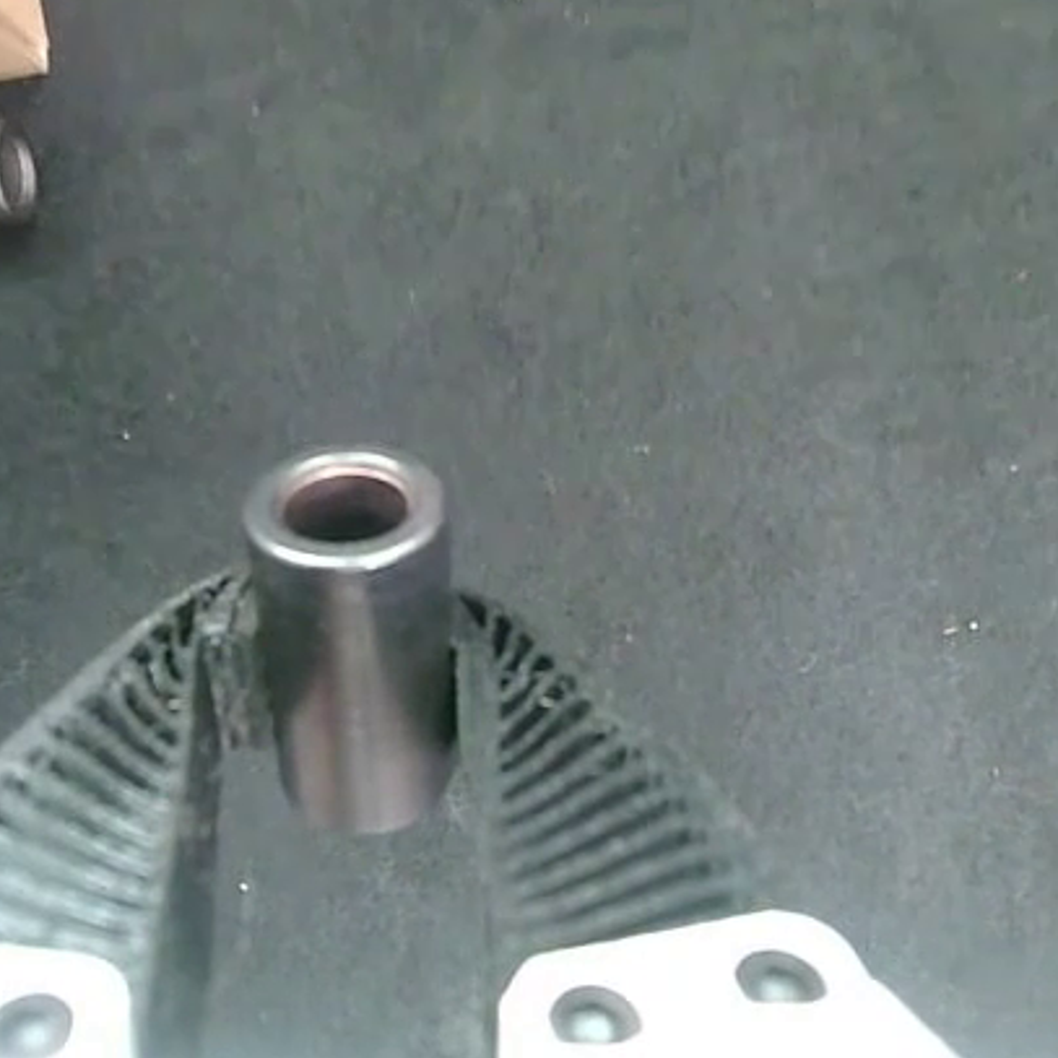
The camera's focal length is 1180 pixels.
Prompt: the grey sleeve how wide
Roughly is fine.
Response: 19 mm.

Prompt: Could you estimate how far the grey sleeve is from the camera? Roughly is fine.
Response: 113 mm.

